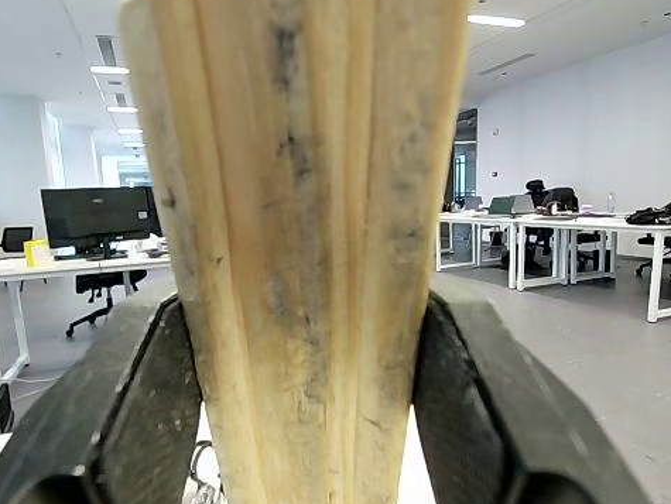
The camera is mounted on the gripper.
depth to the spot at (427,154): 66 mm
farther from viewpoint the spot at (407,228) vs the spot at (283,480): the spot at (283,480)
real distance the spot at (459,357) to the spot at (305,191): 34 mm
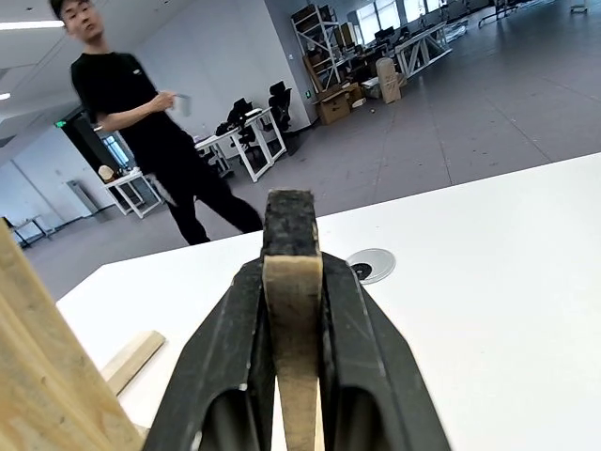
depth to the spot at (513,182): 320 mm
farther from viewpoint the spot at (241,320) vs the spot at (558,371): the spot at (558,371)
real distance the spot at (308,250) to the spot at (248,303): 19 mm
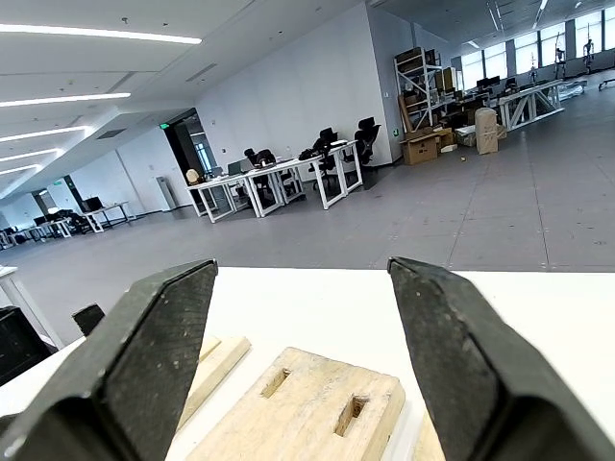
depth to the spot at (381,441): 224 mm
farther from viewpoint the spot at (231,446) vs the spot at (244,345): the spot at (244,345)
real distance the spot at (607,332) to the spot at (381,441): 224 mm
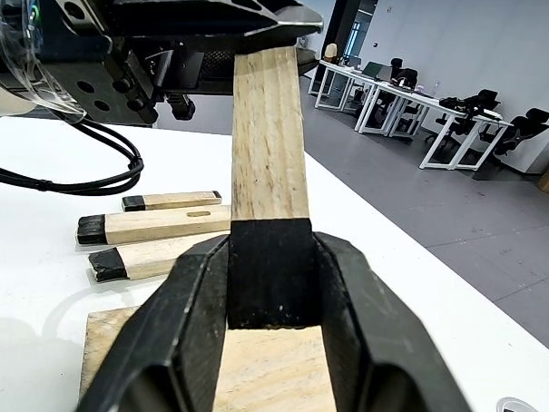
depth to the spot at (302,264): 87 mm
farther from viewpoint the spot at (485,335) vs the spot at (269,59): the spot at (485,335)
real distance the spot at (485,335) to the spot at (302,264): 368 mm
